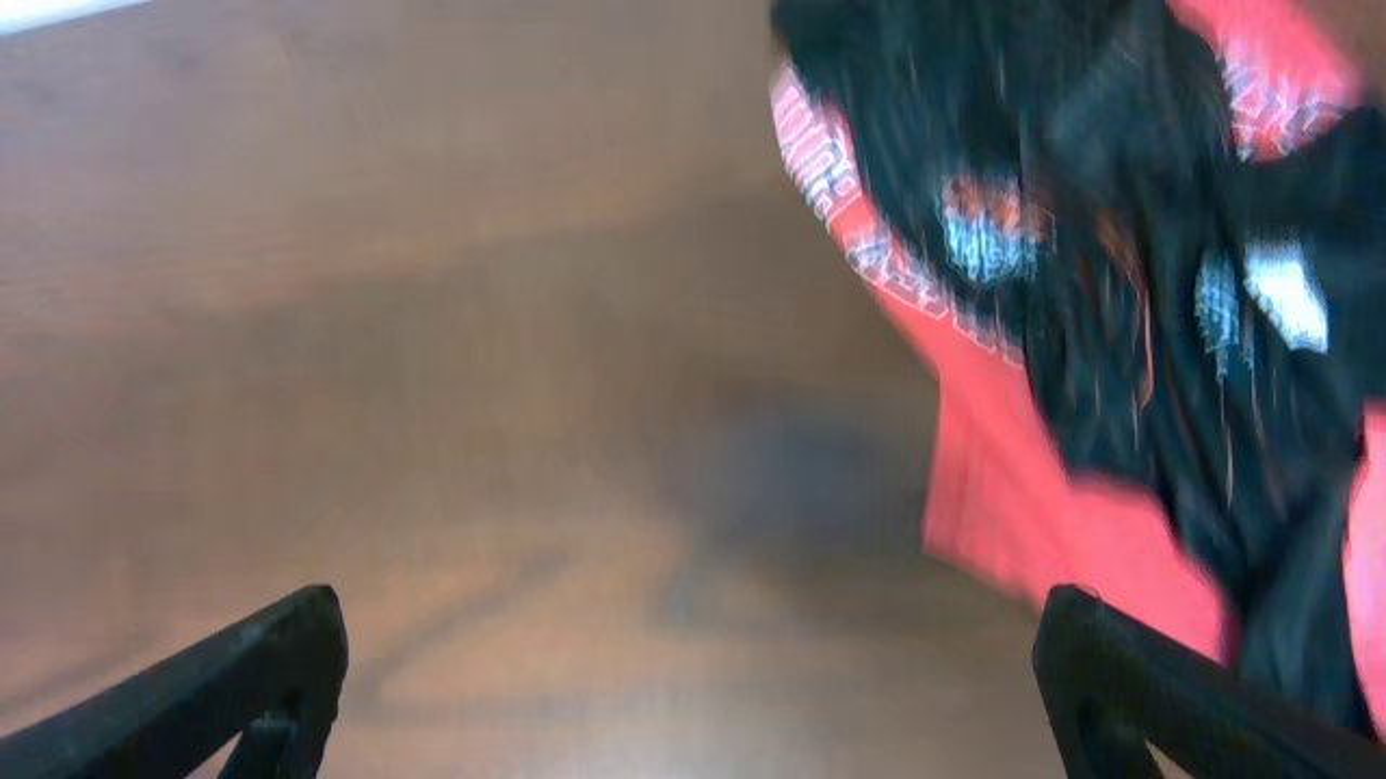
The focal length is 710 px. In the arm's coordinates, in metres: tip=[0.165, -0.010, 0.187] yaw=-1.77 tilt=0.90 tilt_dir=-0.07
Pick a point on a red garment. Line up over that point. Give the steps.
Red garment: pixel (1042, 529)
Going straight down, the gripper lands at: (767, 705)
Offset right in the image ≈ 0.114 m
Offset up in the image ≈ 0.066 m
Image right, in the arm's axes = (cos(yaw), sin(yaw)) = (cos(-1.77), sin(-1.77)) = (-0.198, -0.980)
Image up, in the arm's axes = (-sin(yaw), cos(yaw)) = (0.980, -0.198)
Move = offset right · image right + offset up · image up = 0.114 · (-0.198, -0.980) + 0.066 · (0.980, -0.198) = (0.042, -0.125) m
Target = tip + move = (0.165, -0.010) + (0.042, -0.125) = (0.207, -0.135) m
Length of the move = √(0.042² + (-0.125)²) = 0.132 m
Lined up to begin with (within 0.02 m)? 0.132 ≥ 0.02, so no
